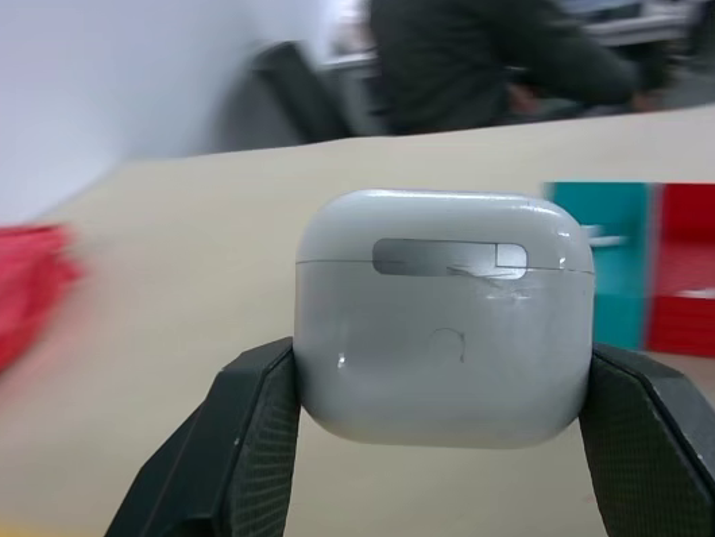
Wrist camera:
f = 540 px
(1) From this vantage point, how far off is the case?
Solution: Depth: 8.8 centimeters.
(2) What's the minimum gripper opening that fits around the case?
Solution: Looks like 5.2 centimeters.
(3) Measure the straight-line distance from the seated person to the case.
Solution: roughly 96.5 centimeters
